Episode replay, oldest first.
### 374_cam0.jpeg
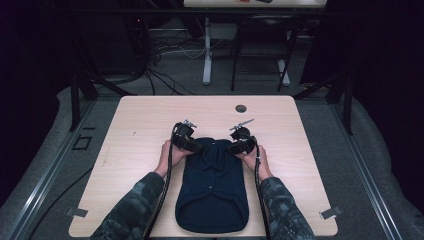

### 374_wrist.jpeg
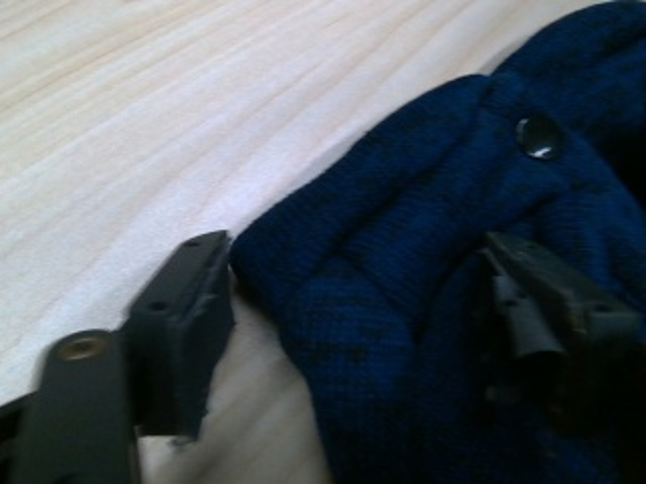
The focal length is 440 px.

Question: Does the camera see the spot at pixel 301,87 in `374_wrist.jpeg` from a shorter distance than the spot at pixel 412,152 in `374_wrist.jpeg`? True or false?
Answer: false

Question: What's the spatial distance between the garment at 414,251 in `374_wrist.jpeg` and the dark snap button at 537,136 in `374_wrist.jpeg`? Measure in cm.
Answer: 4.3

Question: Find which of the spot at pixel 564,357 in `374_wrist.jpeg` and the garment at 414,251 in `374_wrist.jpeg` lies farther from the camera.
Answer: garment at 414,251 in `374_wrist.jpeg`

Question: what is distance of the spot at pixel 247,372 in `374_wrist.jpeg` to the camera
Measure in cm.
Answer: 10.5

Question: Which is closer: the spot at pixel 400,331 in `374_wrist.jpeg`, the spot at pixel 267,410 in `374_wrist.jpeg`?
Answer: spot at pixel 400,331 in `374_wrist.jpeg`

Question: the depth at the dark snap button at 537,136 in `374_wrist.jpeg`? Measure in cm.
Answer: 10.1

